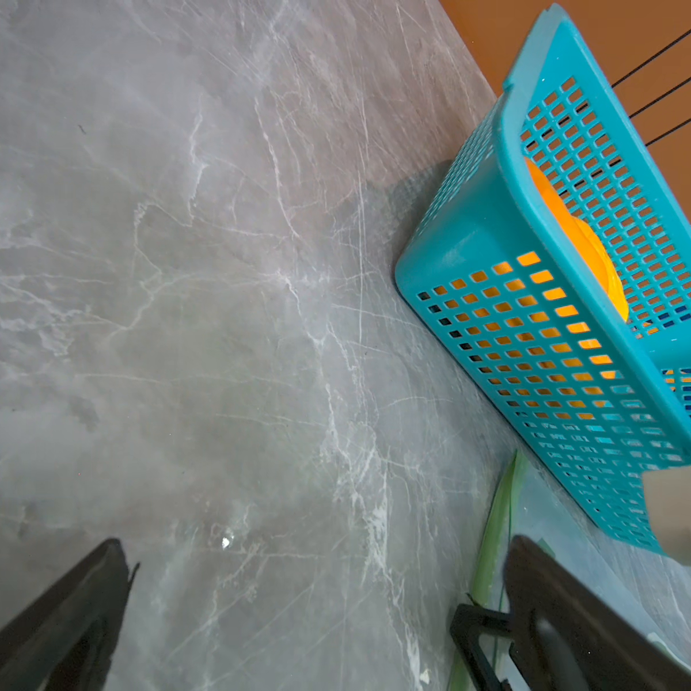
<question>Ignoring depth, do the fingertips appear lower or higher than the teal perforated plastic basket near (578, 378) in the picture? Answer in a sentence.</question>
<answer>The fingertips are lower in the picture.</answer>
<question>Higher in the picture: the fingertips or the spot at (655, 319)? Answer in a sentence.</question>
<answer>In the picture, the spot at (655, 319) appears higher than the fingertips.</answer>
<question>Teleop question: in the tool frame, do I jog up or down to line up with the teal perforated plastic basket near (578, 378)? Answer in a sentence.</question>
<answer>For pointing at the teal perforated plastic basket near (578, 378), the required vertical shift in the gripper's frame is down.</answer>
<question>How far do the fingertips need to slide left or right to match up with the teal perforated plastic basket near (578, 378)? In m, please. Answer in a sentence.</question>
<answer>Compared with the fingertips, the teal perforated plastic basket near (578, 378) sits off to the side by 0.138 m right.</answer>
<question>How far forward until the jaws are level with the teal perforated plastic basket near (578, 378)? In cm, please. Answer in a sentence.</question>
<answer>The along-axis distance from the fingertips to the teal perforated plastic basket near (578, 378) works out to 11.2 cm.</answer>
